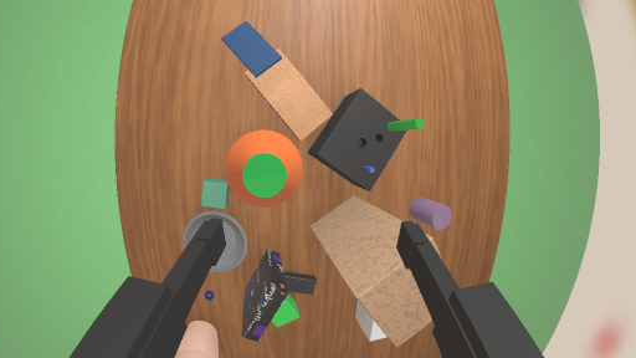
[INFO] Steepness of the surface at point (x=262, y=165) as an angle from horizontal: 0°
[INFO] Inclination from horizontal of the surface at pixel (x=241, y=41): 10°
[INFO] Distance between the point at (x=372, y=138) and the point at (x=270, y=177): 15.0 centimetres
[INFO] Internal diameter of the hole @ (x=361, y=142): 1.1 centimetres
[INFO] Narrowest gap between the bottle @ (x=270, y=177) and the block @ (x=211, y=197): 1.4 centimetres
